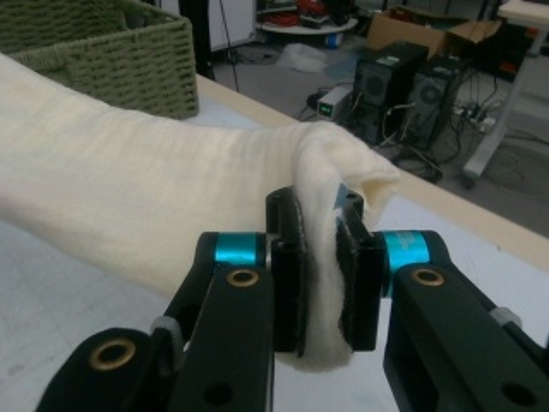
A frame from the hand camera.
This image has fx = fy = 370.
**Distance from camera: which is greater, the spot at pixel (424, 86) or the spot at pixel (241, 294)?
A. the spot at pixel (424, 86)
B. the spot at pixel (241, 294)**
A. the spot at pixel (424, 86)

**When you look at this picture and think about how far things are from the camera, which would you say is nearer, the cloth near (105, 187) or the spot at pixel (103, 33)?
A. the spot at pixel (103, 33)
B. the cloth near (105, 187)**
B. the cloth near (105, 187)

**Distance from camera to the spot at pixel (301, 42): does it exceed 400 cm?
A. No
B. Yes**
A. No

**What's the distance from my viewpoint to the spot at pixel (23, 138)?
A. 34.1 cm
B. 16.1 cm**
B. 16.1 cm

